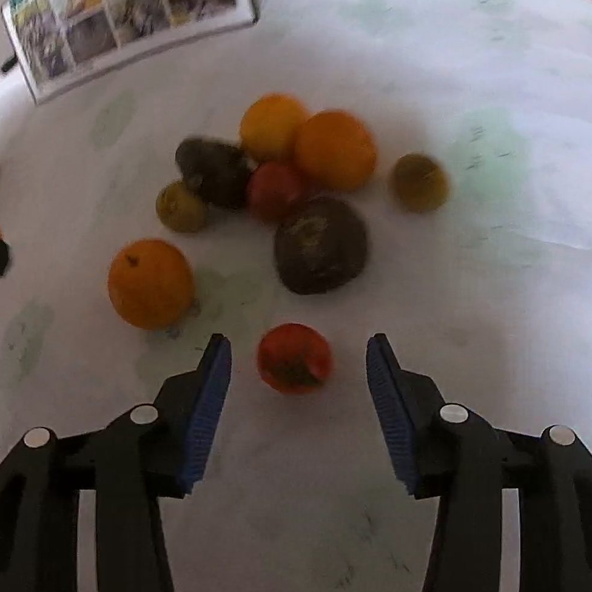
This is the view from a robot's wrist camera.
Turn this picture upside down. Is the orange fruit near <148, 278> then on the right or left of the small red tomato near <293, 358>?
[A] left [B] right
[B]
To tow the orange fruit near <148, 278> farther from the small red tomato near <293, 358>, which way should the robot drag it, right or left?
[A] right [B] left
[B]
